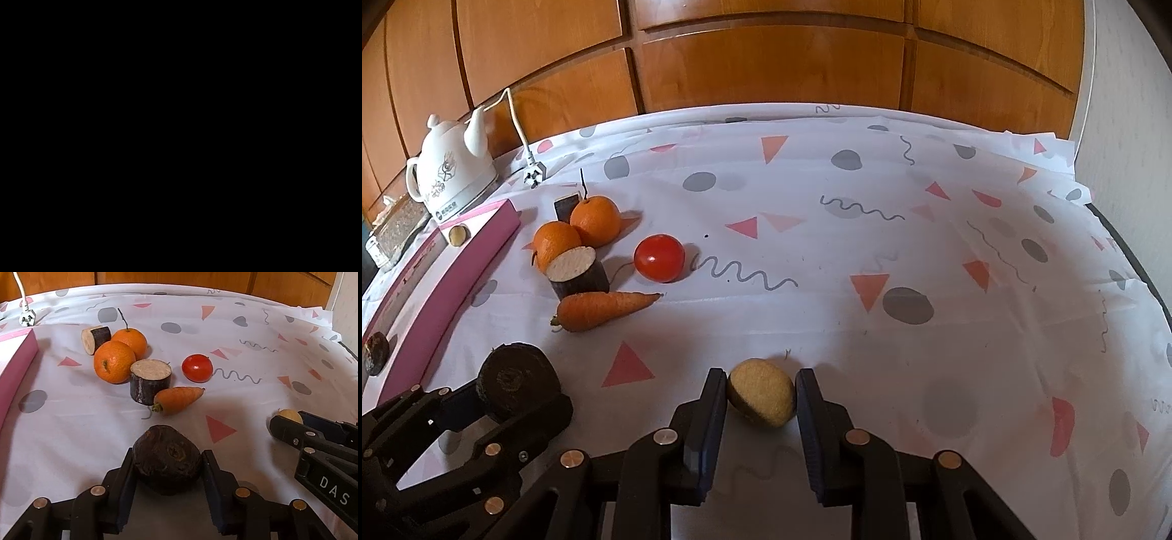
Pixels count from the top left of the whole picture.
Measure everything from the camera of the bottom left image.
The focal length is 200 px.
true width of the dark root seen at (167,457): 0.04 metres
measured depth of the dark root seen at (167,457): 0.10 metres
